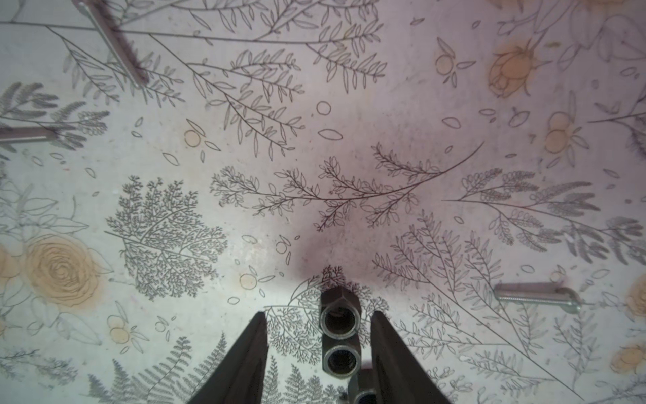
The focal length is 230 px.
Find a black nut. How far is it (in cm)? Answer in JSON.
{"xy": [339, 302], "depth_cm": 11.2}
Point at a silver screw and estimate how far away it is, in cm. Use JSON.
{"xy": [564, 298], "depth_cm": 11.7}
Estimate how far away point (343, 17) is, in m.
0.096
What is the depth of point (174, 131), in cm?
10.6
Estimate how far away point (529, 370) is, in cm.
13.5
